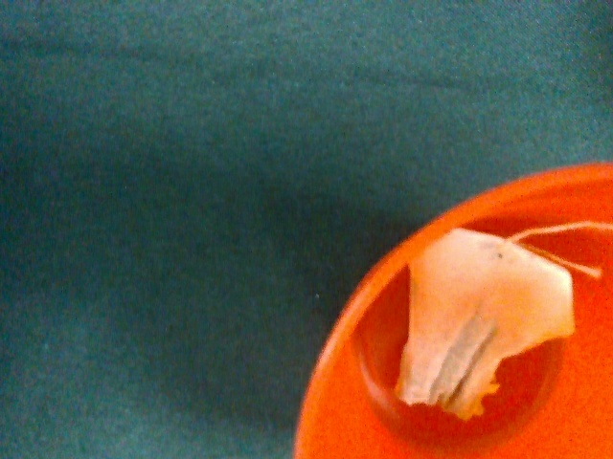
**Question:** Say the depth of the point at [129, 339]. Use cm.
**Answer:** ~15.4 cm.

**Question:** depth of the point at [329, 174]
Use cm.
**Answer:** ~15.3 cm.

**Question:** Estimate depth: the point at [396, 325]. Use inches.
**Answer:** ~6.0 in.

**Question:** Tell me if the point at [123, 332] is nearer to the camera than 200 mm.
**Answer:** Yes.

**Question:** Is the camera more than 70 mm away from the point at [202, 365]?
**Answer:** Yes.

